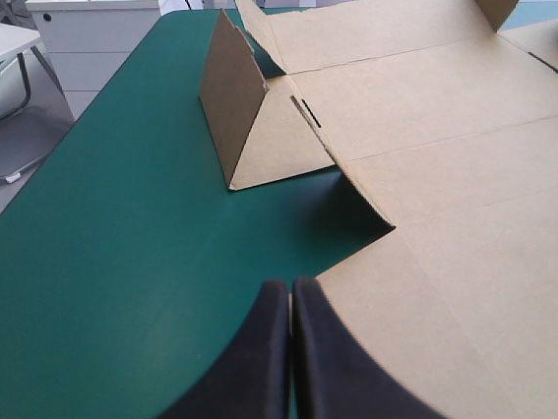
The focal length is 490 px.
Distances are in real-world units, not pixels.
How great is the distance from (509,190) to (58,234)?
0.371 meters

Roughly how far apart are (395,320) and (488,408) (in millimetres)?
71

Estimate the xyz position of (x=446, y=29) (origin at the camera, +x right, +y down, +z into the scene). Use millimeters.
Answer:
(215, -231, 616)

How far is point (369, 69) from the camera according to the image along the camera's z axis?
0.568 meters

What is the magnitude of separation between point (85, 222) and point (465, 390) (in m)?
0.308

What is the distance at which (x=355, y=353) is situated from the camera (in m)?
0.084

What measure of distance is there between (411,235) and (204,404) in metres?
0.325

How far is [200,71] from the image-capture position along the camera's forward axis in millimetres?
598

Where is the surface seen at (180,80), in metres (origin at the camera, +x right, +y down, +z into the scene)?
(-0.119, -0.156, 0.583)

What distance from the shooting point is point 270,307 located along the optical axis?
0.331 ft

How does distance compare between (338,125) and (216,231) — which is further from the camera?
(338,125)

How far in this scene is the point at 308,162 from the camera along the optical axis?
44.7 centimetres

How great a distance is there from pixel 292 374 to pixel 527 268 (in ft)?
0.964

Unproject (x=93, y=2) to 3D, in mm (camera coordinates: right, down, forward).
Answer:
(-620, -697, 1627)

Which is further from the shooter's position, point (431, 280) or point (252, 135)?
point (252, 135)

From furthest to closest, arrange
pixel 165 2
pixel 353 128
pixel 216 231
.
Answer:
pixel 165 2 > pixel 353 128 > pixel 216 231

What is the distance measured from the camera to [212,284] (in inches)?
13.88

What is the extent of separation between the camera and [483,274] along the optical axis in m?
0.344

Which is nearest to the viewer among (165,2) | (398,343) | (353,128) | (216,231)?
(398,343)

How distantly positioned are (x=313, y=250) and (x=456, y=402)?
13.9cm

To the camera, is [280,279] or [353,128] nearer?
[280,279]

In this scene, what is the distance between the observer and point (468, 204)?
1.301 feet

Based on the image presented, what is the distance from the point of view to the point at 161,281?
357 mm
